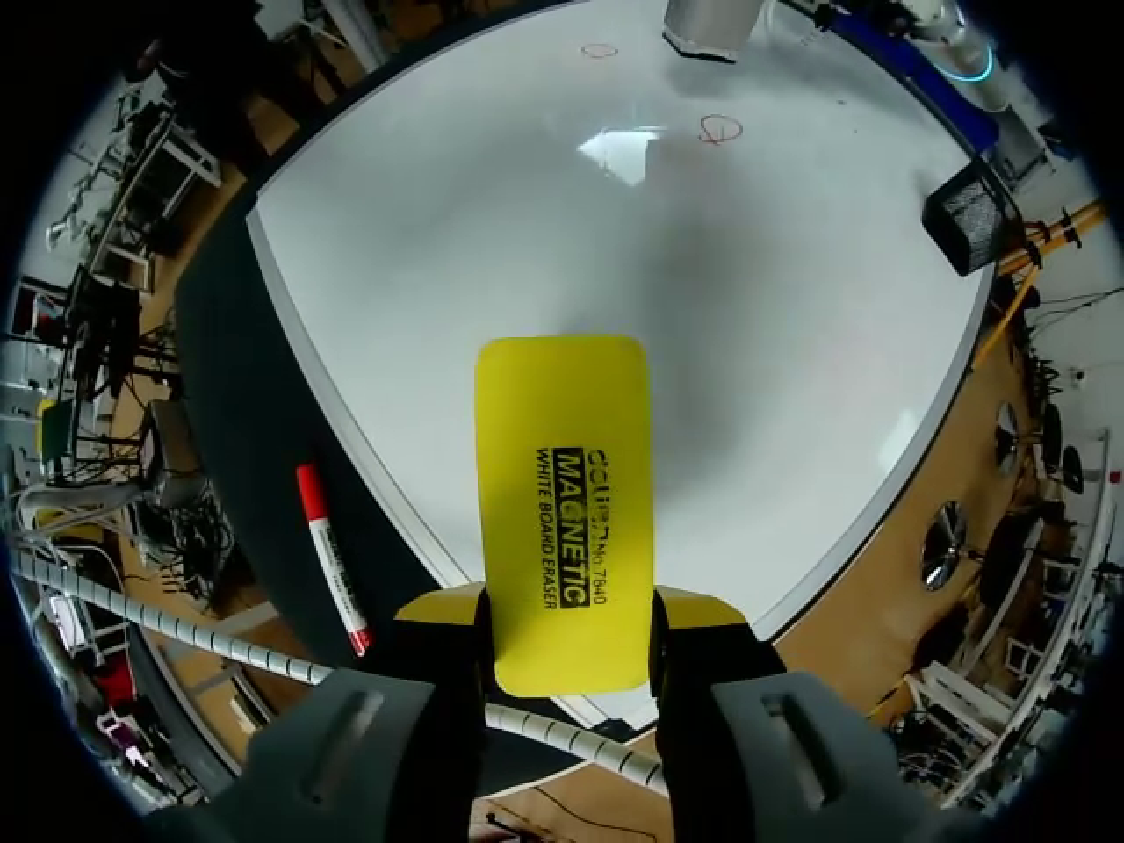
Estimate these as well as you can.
Prompt: How much is the width of the yellow eraser, in metres? No need to be exact. Answer in JSON.
Response: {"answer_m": 0.04}

Prompt: How far away from the viewer does the yellow eraser sit, in metres? No need to be exact. Answer in JSON.
Response: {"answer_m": 0.09}

